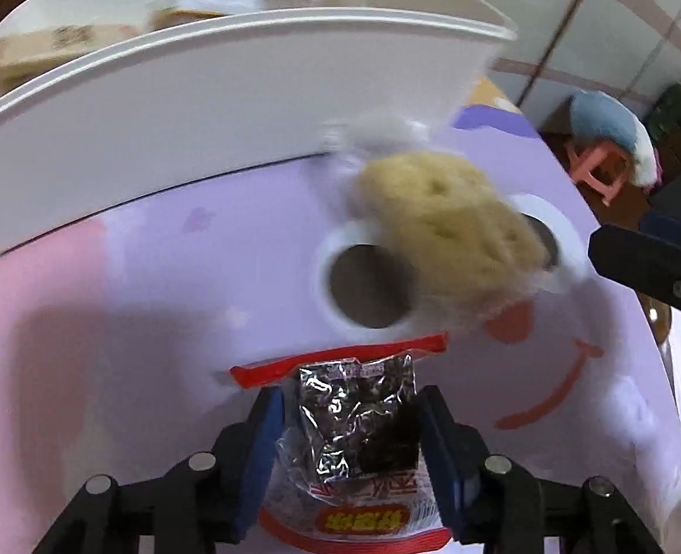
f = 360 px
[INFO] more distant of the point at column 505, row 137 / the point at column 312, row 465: The point at column 505, row 137.
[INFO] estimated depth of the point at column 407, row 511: 9.9 cm.
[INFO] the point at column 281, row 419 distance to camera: 10.1 cm.
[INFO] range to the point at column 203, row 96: 12.0 cm.
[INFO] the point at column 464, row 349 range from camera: 14.6 cm.
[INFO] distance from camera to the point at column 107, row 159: 12.5 cm.
